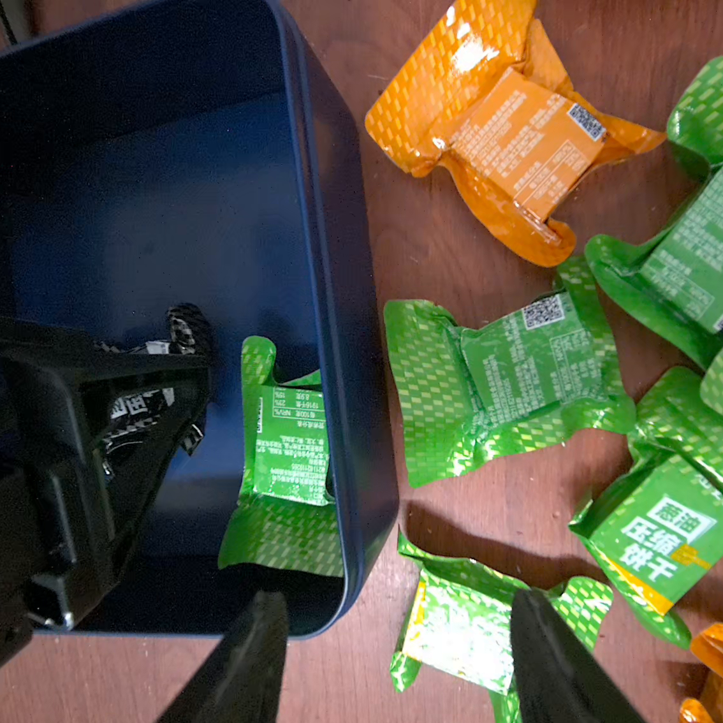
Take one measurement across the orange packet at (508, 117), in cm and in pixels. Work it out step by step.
Actual span ~ 6.9 cm
Edges: (420, 45), (581, 177)
Span in pixels = sqrt((581 - 420)**2 + (177 - 45)**2) = 208 px
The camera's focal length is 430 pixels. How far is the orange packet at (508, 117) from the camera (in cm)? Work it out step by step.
Distance from the camera = focal length * actual span / span in pixels = 430 * 6.9 / 208 = 14.3 cm
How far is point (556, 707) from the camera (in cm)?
7.3
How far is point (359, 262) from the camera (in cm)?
15.7
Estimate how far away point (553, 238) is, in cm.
14.7
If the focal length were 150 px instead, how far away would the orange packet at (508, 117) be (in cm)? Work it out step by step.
Distance from the camera = focal length * actual span / span in pixels = 150 * 6.9 / 208 = 5.0 cm
